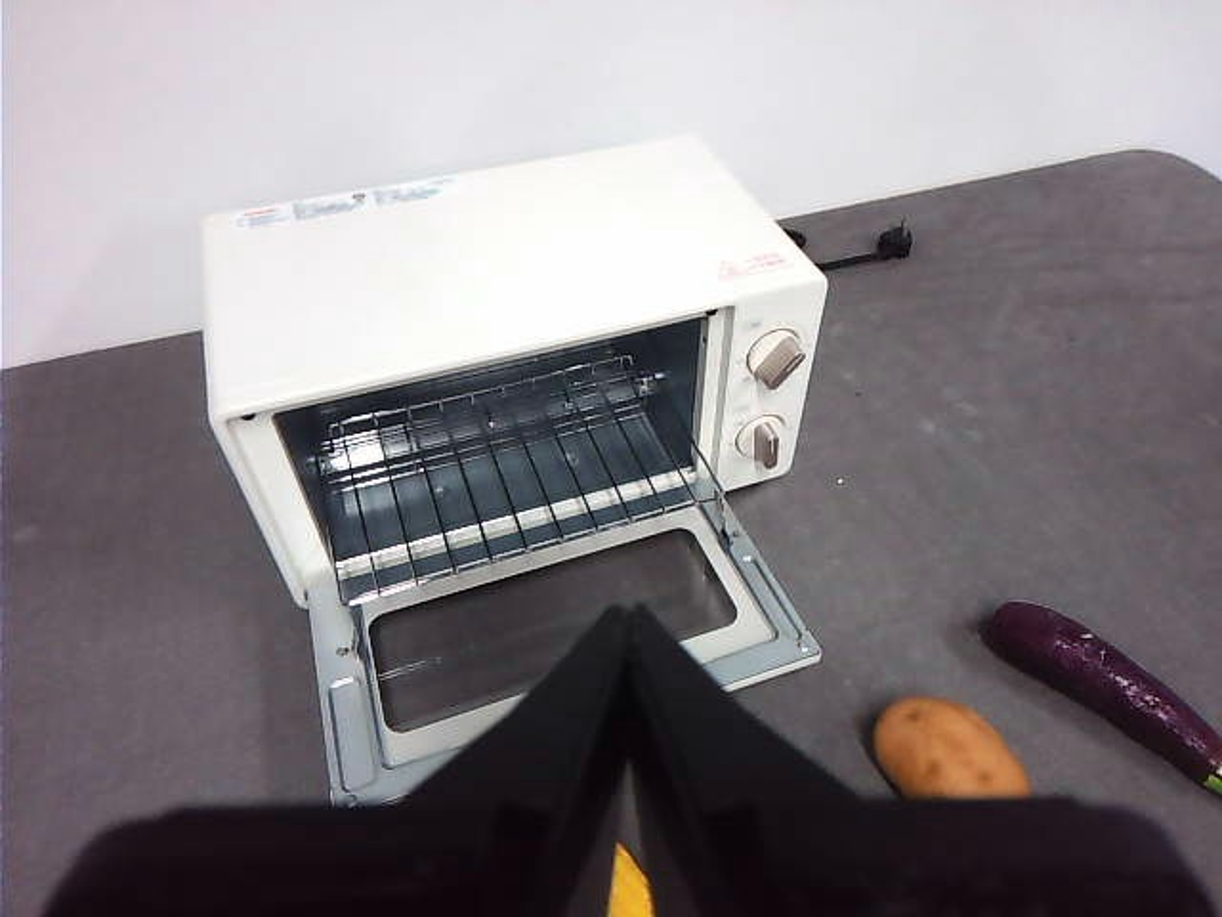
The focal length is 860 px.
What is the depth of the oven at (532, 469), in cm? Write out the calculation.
Actual size ≈ 36.0 cm
Opposite edges: (253, 515), (801, 426)
Size in pixels = √((801 - 253)² + (515 - 426)²) = 555 px
Depth = focal length · actual size / size in pixels = 860 · 36.0 / 555 = 55.8 cm
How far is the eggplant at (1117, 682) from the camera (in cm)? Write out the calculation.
Actual size ≈ 3.8 cm
Opposite edges: (1098, 714), (1131, 661)
Size in pixels = √((1131 - 1098)² + (714 - 661)²) = 62 px
Depth = focal length · actual size / size in pixels = 860 · 3.8 / 62 = 52.7 cm
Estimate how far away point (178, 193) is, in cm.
72.8
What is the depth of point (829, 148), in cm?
91.8
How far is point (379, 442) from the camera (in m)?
0.65
